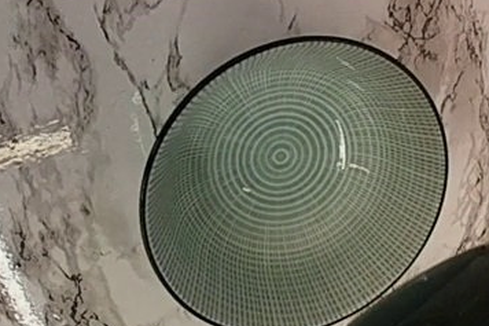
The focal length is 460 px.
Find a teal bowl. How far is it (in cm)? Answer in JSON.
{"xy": [294, 187], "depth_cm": 20.0}
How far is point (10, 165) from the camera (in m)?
0.17
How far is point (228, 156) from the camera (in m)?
0.18
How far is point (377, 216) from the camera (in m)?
0.19
